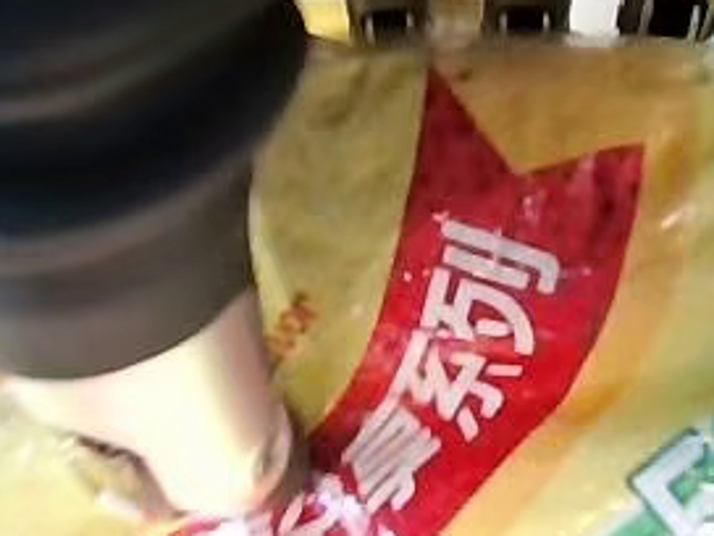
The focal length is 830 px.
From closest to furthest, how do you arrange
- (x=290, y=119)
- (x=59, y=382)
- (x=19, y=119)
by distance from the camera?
(x=19, y=119) < (x=59, y=382) < (x=290, y=119)

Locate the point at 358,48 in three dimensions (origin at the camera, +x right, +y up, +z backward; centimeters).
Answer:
(0.0, 3.2, -12.3)

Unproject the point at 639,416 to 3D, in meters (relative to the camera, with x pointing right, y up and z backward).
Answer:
(0.032, -0.017, -0.092)

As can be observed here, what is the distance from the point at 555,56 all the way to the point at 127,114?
0.07 m

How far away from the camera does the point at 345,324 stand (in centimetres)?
10.5

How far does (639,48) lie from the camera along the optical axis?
0.366 ft

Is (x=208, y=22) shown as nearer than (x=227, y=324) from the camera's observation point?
Yes

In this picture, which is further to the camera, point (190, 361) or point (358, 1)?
point (358, 1)

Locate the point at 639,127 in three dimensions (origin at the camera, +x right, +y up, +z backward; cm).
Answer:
(3.6, 1.8, -10.5)

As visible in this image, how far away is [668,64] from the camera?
108 mm

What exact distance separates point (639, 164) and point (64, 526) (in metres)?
0.09

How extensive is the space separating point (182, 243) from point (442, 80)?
0.06m

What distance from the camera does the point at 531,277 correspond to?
0.10 metres

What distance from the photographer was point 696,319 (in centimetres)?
9.3

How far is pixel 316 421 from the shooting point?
4.05 inches

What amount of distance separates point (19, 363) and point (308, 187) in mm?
50

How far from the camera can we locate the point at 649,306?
96mm

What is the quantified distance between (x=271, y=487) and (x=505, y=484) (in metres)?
0.03

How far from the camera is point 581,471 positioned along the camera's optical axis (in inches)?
3.61

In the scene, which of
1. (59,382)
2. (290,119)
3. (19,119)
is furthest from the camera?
(290,119)

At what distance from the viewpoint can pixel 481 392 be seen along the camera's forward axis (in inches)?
3.87

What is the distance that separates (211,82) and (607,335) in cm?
5.8

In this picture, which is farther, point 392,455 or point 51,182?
point 392,455
